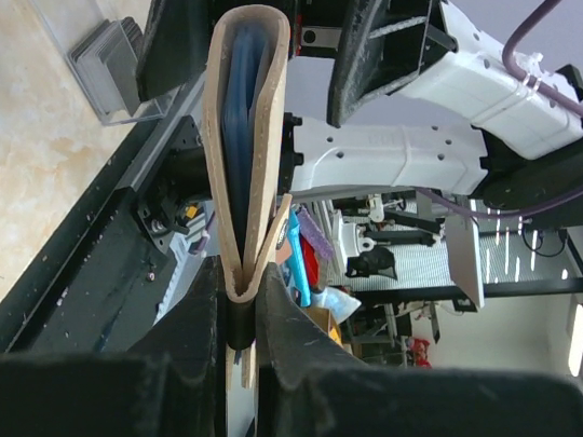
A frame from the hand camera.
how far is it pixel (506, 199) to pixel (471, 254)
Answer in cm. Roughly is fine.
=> around 66 centimeters
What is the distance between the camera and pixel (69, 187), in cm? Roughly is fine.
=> around 36 centimeters
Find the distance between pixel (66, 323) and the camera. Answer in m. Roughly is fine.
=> around 0.34 meters
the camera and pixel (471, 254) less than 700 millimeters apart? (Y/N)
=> N
